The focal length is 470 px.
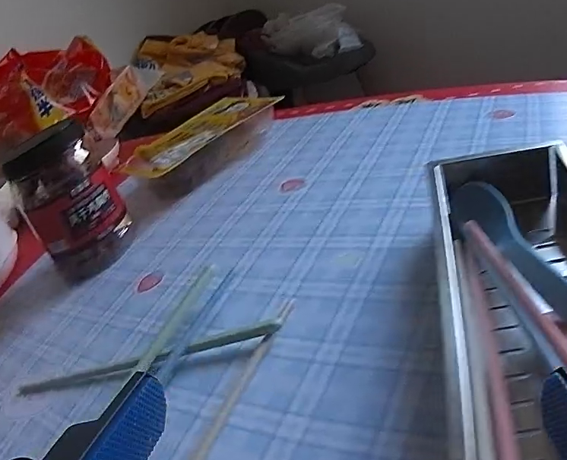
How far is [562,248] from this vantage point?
248mm

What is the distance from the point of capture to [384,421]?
0.20 meters

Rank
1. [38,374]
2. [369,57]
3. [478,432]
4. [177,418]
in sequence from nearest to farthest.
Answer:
[478,432], [177,418], [38,374], [369,57]

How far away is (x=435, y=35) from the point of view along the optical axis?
1131 mm

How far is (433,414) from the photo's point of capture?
0.19 m

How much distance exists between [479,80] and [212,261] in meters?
1.05

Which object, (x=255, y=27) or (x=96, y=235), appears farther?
(x=255, y=27)

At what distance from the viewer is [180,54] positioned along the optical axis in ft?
3.47

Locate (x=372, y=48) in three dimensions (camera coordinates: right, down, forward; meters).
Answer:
(0.220, -0.470, 1.131)

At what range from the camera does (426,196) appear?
0.35 metres

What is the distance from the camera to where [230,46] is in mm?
1074

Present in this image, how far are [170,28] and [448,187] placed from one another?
110.0 centimetres

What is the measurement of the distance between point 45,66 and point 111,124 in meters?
0.18

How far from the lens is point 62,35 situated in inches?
35.04

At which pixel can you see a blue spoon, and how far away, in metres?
[505, 228], 0.245 metres

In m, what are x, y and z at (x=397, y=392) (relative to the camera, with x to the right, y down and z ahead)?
(0.054, 0.079, 0.212)

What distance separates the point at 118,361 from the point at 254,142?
336mm

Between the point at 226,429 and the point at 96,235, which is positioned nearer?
the point at 226,429
